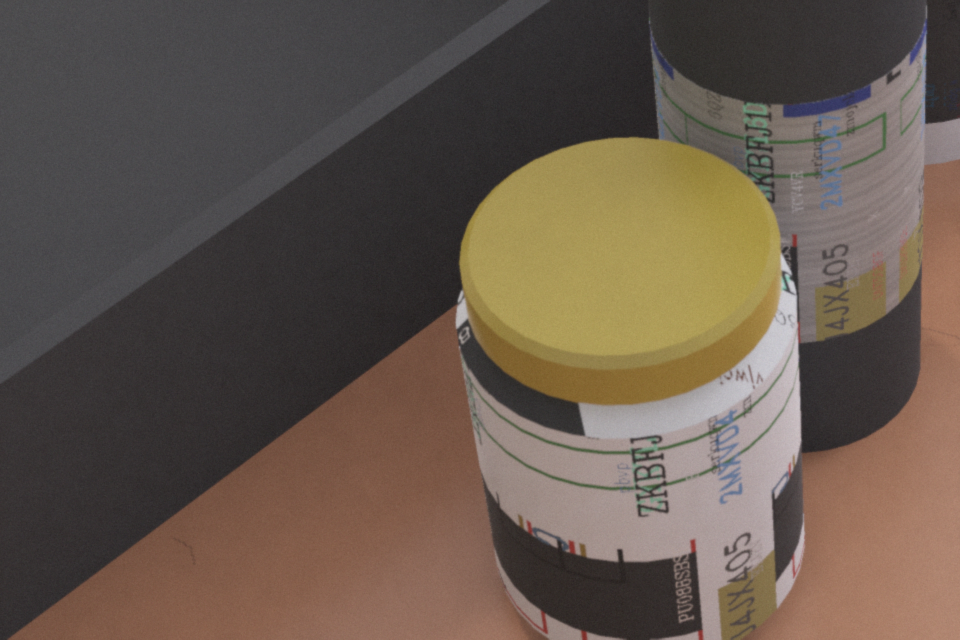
Between the jar at column 635, row 393 and point column 565, row 140, which is further from where the shot was taken? Answer: point column 565, row 140
How far from the camera would you say point column 443, row 361 is (metres)? Answer: Approximately 0.676 metres.
Point column 781, row 363 and the jar at column 635, row 393: distance (metres)? Answer: It's about 0.036 metres.
